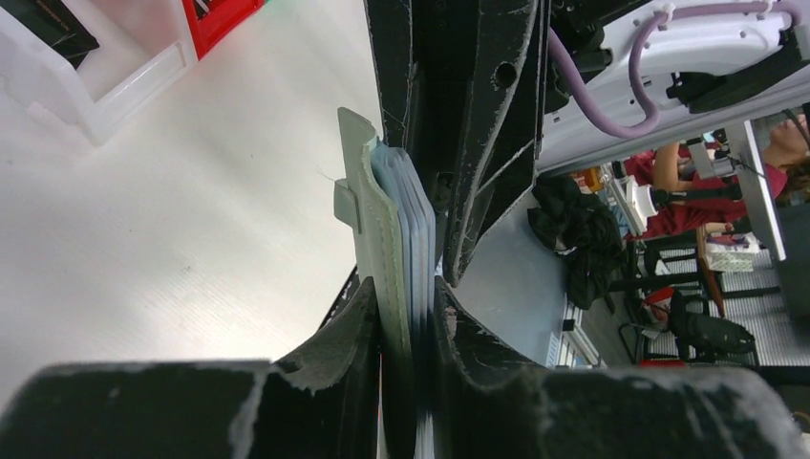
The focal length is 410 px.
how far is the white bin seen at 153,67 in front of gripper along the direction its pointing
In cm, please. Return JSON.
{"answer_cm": 23.6}
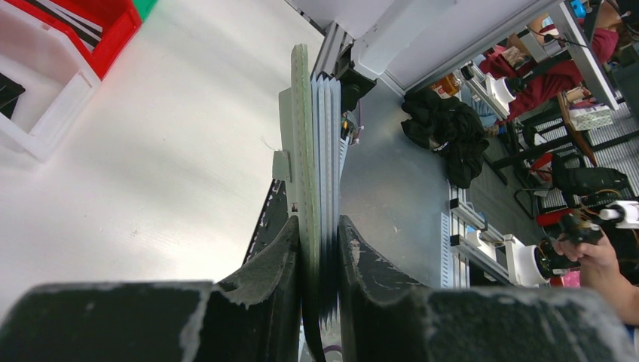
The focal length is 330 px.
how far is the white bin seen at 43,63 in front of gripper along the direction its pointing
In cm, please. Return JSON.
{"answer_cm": 26.8}
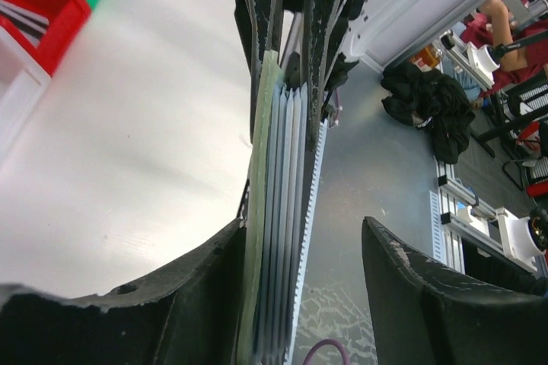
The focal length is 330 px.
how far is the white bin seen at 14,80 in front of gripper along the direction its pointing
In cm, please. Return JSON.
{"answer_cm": 21.5}
